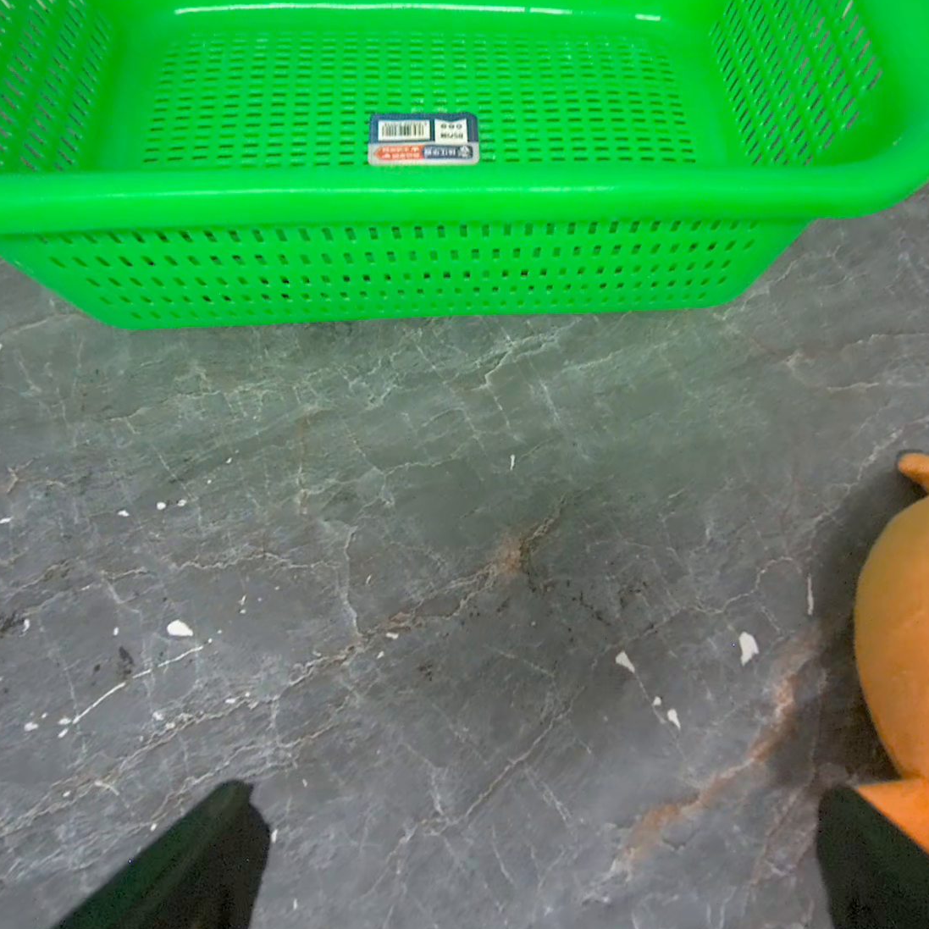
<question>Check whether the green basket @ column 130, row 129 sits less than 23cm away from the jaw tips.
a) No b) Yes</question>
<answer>a)</answer>
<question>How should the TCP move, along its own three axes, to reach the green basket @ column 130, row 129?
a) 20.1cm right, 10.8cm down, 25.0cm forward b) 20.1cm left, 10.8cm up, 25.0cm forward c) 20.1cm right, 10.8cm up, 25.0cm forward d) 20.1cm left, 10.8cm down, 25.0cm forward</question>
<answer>b)</answer>
